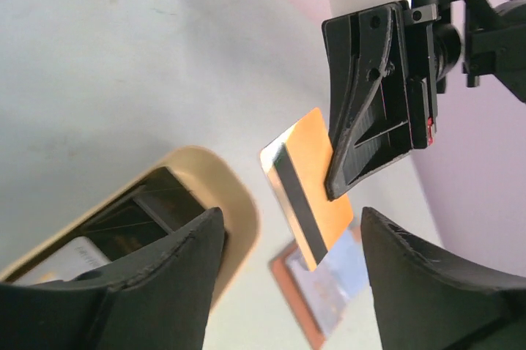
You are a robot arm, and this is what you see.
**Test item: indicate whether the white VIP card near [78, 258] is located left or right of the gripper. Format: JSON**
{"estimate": "left"}

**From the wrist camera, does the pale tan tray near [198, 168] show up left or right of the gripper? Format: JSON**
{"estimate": "left"}

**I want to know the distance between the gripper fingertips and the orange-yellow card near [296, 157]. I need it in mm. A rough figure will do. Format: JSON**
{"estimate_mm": 32}

